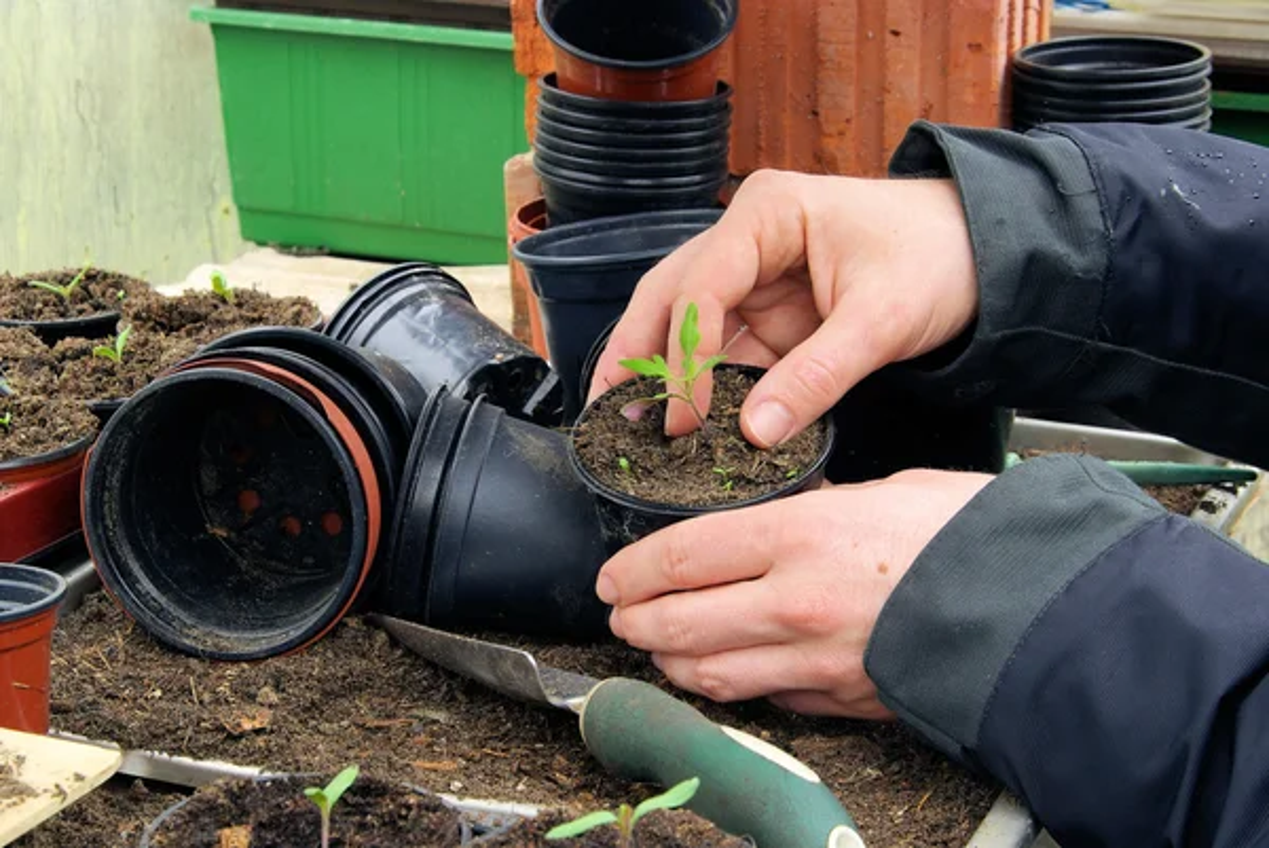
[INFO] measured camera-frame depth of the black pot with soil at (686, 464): 77.8 centimetres
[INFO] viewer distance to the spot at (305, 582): 84.3 centimetres
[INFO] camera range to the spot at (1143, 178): 83.9 centimetres
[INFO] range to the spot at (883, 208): 82.3 centimetres
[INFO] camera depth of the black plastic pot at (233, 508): 85.9 centimetres
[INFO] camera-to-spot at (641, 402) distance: 80.5 centimetres
